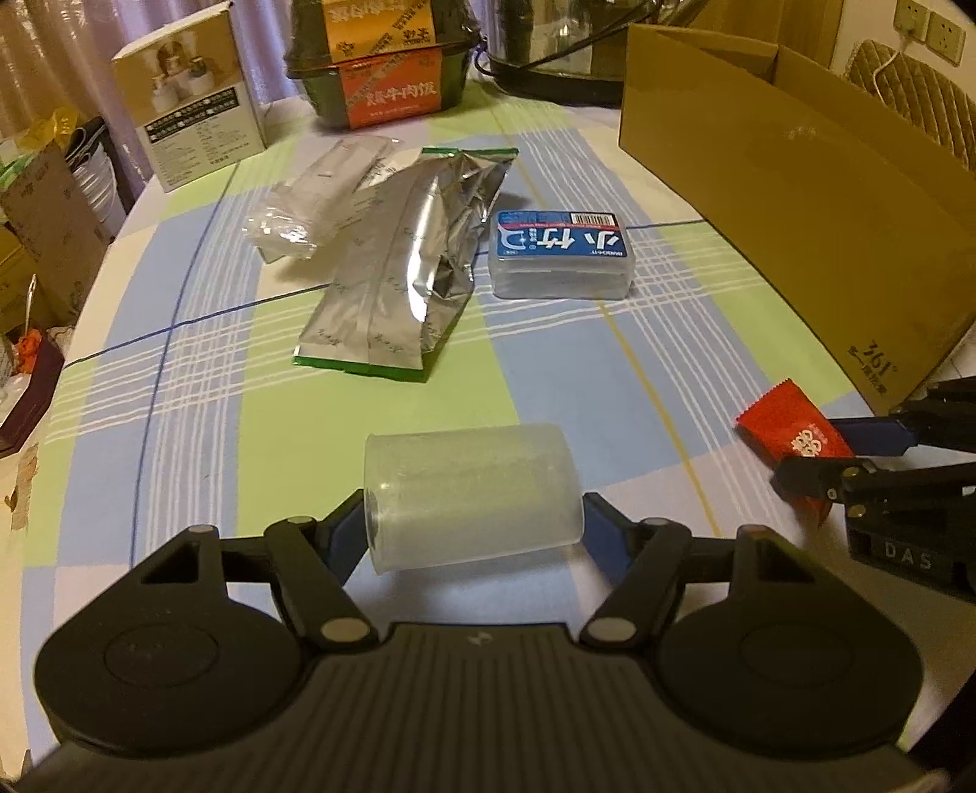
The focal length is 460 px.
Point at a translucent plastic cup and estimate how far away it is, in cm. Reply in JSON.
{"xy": [493, 491], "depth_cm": 14.0}
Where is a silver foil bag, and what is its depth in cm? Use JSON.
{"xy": [404, 246], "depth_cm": 23.1}
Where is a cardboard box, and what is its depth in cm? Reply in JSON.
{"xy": [839, 199], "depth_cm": 17.7}
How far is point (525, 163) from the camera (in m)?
0.35
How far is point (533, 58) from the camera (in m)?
0.40
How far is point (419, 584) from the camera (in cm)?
17.3
